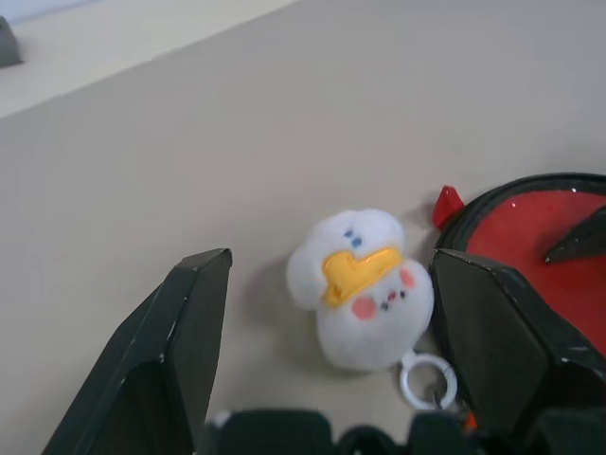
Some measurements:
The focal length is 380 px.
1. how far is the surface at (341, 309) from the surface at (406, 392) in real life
1.9 in
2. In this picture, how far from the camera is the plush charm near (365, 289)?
5.8 in, roughly.
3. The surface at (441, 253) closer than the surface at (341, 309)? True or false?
True.
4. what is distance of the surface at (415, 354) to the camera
It's roughly 6.5 in from the lens.
